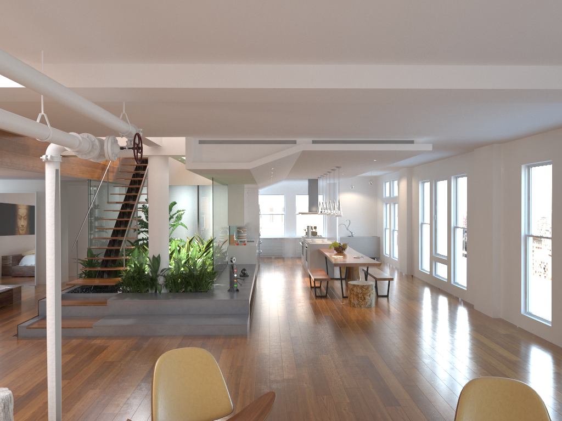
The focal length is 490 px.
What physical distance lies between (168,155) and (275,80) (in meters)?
4.62

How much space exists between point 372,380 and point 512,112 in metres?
3.07

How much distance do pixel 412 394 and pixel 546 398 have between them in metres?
1.19

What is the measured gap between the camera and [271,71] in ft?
11.7

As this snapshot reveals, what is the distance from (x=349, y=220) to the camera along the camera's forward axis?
53.1 ft

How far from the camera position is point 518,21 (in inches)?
108

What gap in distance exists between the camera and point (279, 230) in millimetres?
16767

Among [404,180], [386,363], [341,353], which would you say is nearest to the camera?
[386,363]

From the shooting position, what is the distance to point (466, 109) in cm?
482

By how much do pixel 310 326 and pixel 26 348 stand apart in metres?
3.71

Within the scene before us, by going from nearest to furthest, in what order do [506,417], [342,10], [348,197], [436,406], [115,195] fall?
[342,10] → [506,417] → [436,406] → [115,195] → [348,197]

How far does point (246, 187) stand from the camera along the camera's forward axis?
12.4 metres

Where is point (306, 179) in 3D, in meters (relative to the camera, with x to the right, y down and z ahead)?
(0.75, -0.91, 14.33)

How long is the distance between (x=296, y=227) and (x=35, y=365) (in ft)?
39.0

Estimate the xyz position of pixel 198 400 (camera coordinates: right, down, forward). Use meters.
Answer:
(-0.56, 1.31, 3.35)

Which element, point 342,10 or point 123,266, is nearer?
point 342,10

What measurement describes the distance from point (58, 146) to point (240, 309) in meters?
4.13

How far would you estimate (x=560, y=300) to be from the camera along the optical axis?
6.02 m

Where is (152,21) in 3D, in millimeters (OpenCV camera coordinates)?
(-722, -1060, 2730)

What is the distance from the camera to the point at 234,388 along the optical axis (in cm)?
467

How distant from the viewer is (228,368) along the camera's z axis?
17.3 ft

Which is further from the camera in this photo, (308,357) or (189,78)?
(308,357)

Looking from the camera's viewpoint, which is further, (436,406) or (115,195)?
(115,195)
